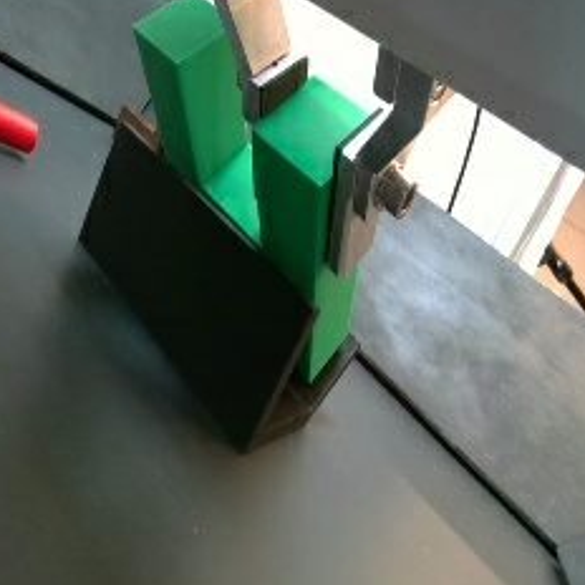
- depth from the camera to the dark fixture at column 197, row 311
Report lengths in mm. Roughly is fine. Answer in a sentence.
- I'd say 157 mm.
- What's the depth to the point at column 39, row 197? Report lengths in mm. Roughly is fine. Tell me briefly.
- Somewhere near 199 mm.
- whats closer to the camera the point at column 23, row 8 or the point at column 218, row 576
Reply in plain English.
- The point at column 218, row 576, by the look of it.
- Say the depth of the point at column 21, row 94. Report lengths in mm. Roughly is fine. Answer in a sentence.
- It's 328 mm away.
